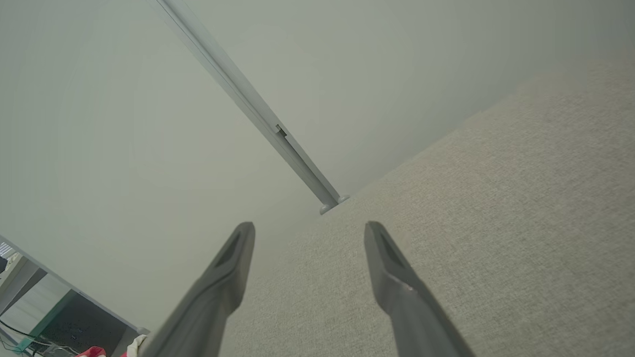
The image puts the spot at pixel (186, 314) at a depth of 6 centimeters.
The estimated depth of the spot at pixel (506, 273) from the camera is 19 centimeters.
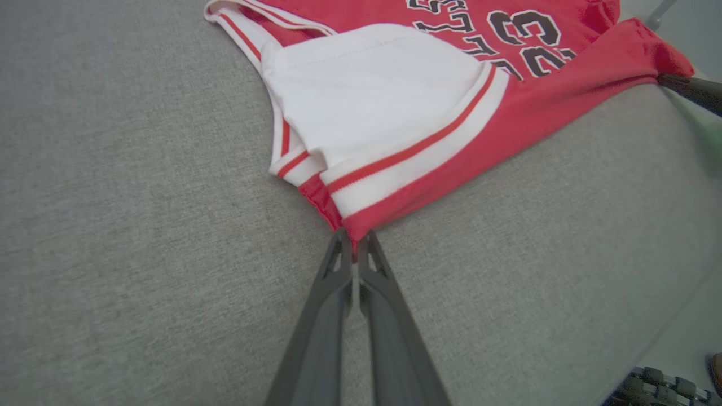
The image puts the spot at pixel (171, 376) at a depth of 10 centimeters.
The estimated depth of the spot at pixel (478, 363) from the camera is 12 centimeters.
